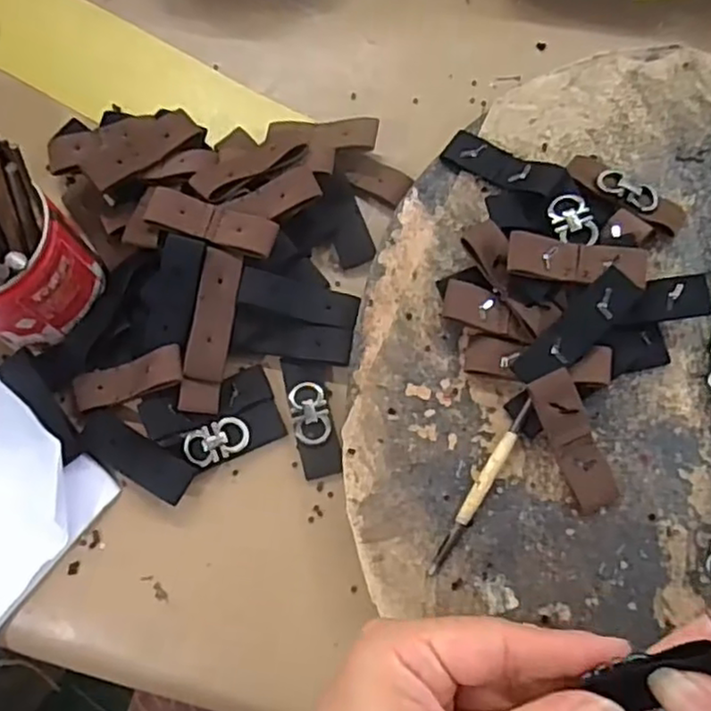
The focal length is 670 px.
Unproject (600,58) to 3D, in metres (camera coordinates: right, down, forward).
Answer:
(0.134, -0.162, 0.368)

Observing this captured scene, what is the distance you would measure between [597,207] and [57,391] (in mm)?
279

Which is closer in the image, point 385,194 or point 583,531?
point 583,531

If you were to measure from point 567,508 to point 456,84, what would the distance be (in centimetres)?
24.4

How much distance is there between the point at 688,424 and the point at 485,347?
9.7 centimetres

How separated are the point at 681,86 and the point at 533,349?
184mm

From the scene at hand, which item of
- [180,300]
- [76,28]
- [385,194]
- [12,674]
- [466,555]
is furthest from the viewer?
[12,674]

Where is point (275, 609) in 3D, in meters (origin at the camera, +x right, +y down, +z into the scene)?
(-0.036, 0.115, 0.306)

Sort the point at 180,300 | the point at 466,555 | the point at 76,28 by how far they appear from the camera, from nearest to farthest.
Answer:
the point at 466,555, the point at 180,300, the point at 76,28

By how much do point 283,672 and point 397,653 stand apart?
4.34 inches

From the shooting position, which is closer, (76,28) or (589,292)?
(589,292)

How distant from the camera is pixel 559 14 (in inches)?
15.71

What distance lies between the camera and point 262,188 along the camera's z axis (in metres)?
0.339

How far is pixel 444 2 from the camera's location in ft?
1.327

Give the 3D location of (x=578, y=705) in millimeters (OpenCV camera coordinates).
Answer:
(66, 104, 200)

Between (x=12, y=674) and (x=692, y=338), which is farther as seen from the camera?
(x=12, y=674)

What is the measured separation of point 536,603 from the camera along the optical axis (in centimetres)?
28.5

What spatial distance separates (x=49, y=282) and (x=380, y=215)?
6.59 inches

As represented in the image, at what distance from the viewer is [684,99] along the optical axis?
0.360m

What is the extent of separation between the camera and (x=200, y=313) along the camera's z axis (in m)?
0.323

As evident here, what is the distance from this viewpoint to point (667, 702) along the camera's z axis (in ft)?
0.663

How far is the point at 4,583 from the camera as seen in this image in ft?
0.995

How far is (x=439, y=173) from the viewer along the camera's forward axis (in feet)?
1.159
